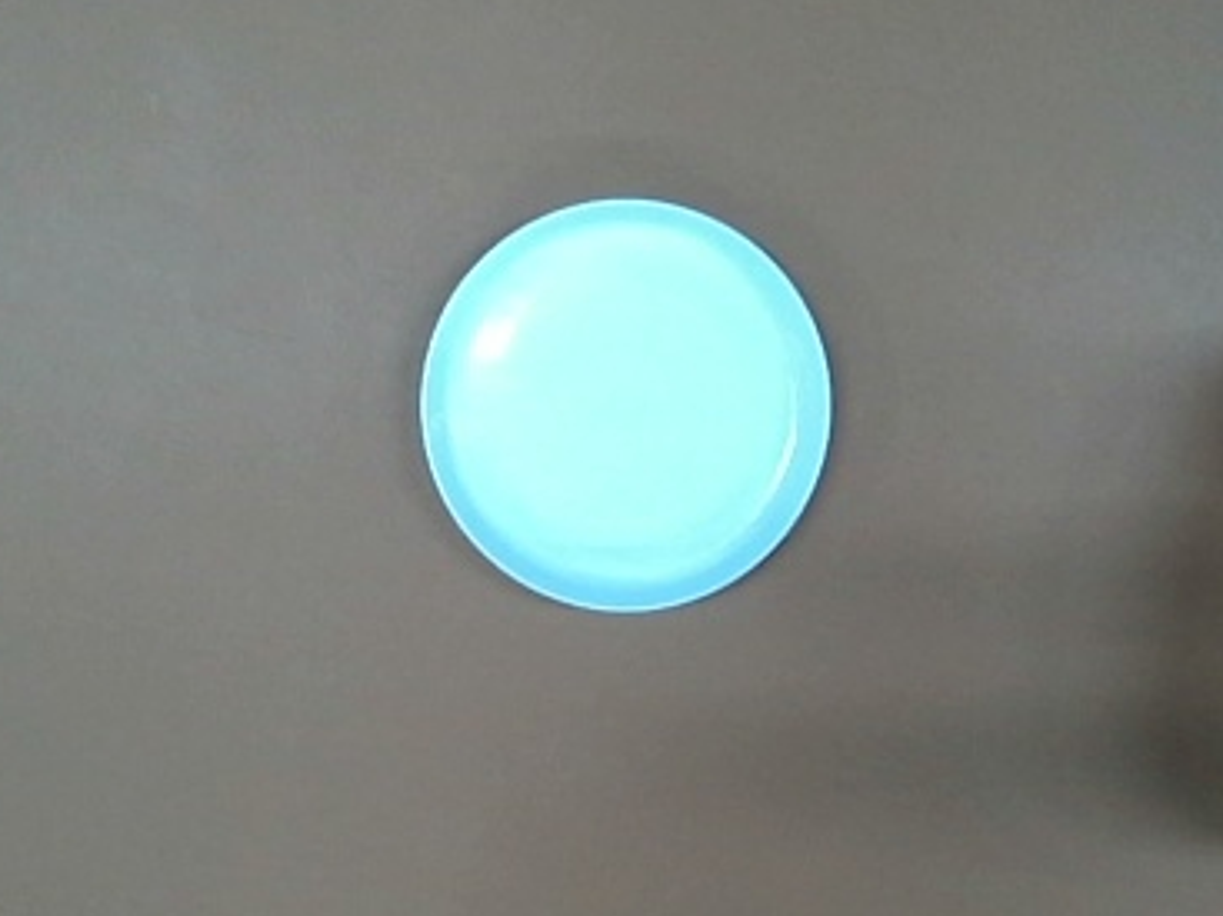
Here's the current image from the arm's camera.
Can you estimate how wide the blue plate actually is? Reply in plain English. My estimate is 7.4 inches.
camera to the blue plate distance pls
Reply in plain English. Depth: 23.6 inches.
